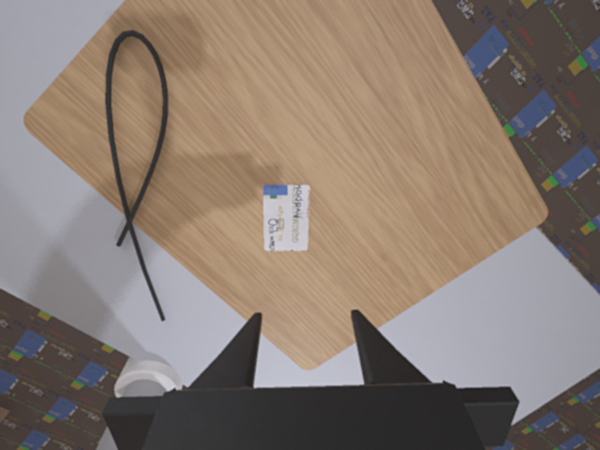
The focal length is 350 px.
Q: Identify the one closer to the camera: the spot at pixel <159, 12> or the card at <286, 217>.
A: The spot at pixel <159, 12>.
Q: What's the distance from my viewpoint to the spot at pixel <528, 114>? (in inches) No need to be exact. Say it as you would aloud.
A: Fifty inches.
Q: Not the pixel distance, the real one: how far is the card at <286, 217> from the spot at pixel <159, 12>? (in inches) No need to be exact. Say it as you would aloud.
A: Nine inches.
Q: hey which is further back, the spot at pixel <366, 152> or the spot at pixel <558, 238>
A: The spot at pixel <558, 238>.
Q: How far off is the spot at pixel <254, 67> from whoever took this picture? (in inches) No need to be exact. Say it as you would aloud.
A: Fourteen inches.
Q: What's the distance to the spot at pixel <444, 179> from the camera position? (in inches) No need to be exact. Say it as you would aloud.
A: Sixteen inches.
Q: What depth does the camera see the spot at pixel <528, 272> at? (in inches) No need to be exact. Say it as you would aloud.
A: Nineteen inches.
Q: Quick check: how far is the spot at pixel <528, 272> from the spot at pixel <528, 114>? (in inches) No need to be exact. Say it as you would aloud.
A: Forty-two inches.
